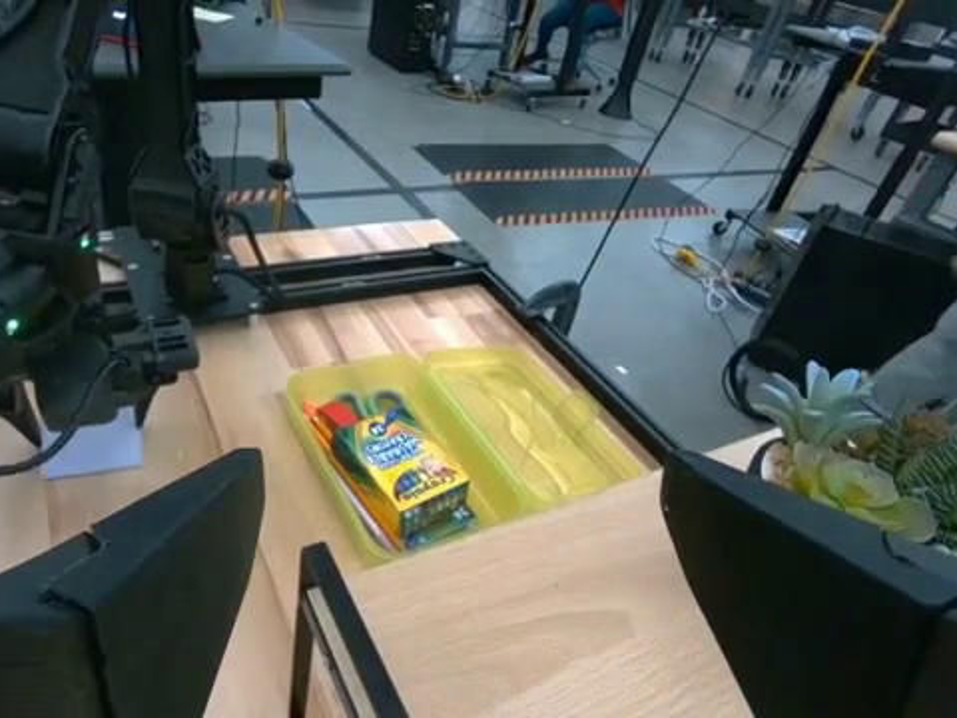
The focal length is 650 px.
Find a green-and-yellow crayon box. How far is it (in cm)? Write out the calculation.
Pixel: (403, 475)
Edges: (365, 418), (437, 521)
Apparent size = √((437 - 365)² + (521 - 418)²) = 126 px
Actual size ≈ 10.7 cm
Depth = focal length · actual size / apparent size = 650 · 10.7 / 126 = 55.2 cm
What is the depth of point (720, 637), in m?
0.091
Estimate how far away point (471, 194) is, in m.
3.355
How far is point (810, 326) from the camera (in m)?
2.244
